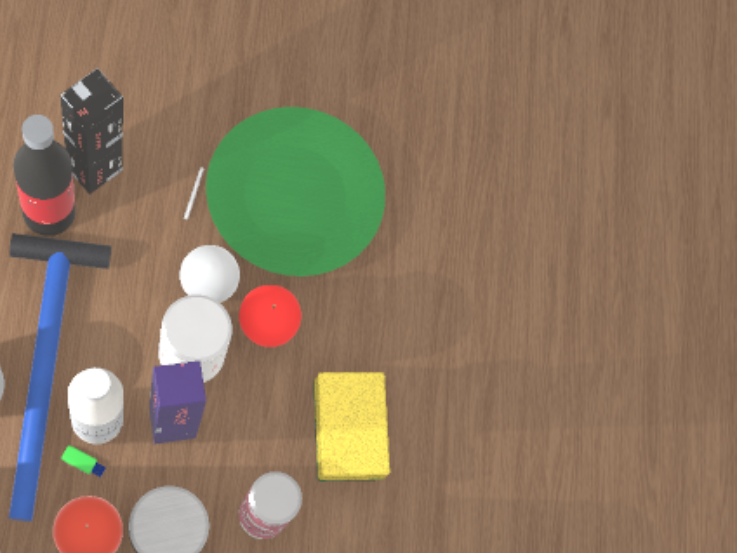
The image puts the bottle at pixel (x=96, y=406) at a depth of 1.33m.
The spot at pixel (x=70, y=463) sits 1.44m from the camera.
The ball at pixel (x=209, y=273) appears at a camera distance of 1.47m.
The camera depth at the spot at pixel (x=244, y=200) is 1.57m.
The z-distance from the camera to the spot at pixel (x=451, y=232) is 1.61m.
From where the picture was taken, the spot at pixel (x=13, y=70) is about 1.57m away.
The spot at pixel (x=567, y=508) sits 1.53m from the camera.
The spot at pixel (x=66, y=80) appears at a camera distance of 1.58m.
